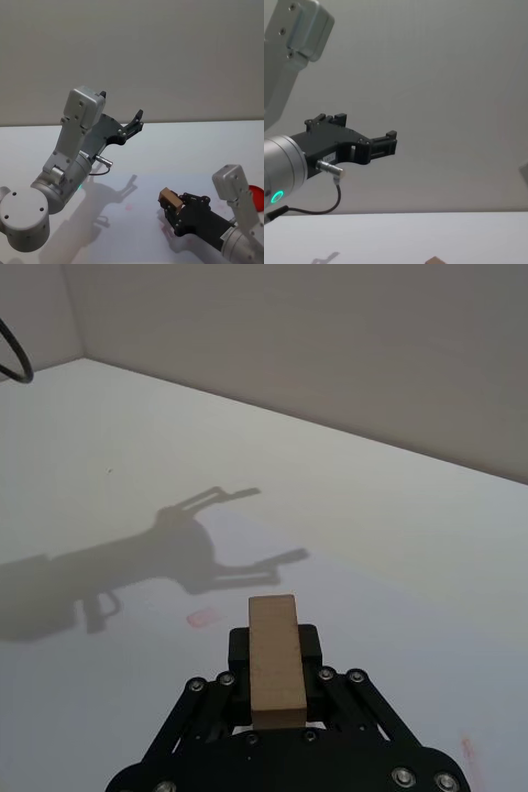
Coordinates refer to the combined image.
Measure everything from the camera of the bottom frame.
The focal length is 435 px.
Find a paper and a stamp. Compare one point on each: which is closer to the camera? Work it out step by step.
Paper: at (373, 584), depth ≈ 27.8 cm
Stamp: at (274, 648), depth ≈ 14.9 cm
Depths: 14.9 < 27.8
Closer: stamp
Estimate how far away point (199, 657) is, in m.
0.235
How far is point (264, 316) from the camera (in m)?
0.450
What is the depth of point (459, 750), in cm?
19.3
